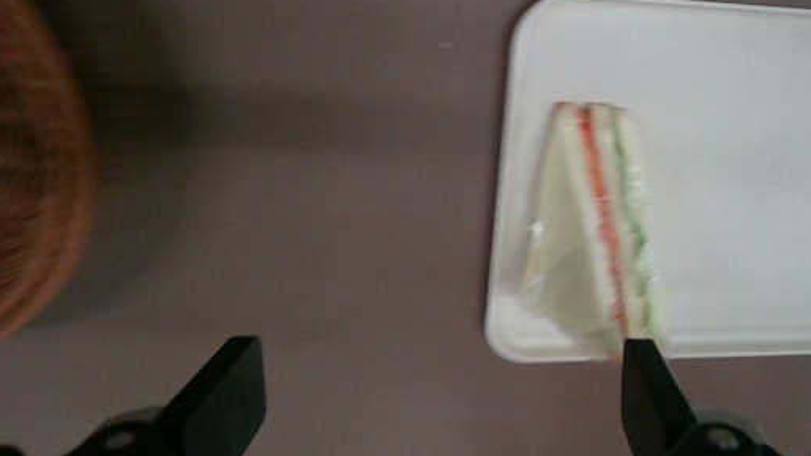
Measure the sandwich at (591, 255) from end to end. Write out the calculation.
Physical size: about 14.6 cm
Opposite edges: (591, 104), (591, 351)
Size in the image = 351 - 104 = 247 px
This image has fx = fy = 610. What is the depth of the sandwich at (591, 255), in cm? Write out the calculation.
Distance from the camera = focal length * physical size / size in the image = 610 * 14.6 / 247 = 36.1 cm
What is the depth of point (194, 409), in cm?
11.5
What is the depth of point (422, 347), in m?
0.45
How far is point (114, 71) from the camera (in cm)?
34.2
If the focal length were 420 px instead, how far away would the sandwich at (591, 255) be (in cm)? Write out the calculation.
Distance from the camera = focal length * physical size / size in the image = 420 * 14.6 / 247 = 24.8 cm
